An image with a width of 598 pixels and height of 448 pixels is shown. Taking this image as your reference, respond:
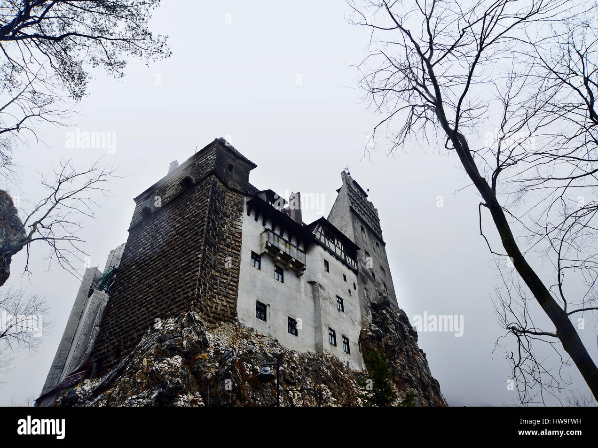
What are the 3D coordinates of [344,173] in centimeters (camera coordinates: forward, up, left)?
(4346, 605, -539)

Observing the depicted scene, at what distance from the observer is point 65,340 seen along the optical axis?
23.9 meters

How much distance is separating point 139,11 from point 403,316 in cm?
3326

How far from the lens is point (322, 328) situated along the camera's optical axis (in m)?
23.9

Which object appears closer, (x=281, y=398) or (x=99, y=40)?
(x=99, y=40)

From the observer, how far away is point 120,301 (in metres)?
21.7

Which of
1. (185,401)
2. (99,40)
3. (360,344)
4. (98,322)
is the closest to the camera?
(99,40)

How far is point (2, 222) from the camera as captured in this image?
948 inches

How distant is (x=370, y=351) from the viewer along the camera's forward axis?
26920mm

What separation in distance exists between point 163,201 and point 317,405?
16095mm

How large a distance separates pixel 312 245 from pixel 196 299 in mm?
12083

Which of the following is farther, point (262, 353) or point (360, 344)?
point (360, 344)

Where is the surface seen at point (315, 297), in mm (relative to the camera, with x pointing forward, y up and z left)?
(25282, -5050, -1124)

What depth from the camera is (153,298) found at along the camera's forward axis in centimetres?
1942

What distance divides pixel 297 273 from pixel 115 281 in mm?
11687

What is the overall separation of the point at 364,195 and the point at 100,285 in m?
30.4

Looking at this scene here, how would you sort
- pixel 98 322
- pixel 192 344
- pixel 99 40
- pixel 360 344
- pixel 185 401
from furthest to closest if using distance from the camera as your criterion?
pixel 360 344 > pixel 98 322 > pixel 192 344 > pixel 185 401 > pixel 99 40

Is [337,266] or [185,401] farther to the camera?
[337,266]

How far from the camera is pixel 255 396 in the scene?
15.5m

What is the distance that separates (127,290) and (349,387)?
14627mm

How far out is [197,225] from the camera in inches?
812

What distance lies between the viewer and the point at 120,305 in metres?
21.5

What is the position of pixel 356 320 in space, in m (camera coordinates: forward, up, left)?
(28.65, -7.60, -4.51)
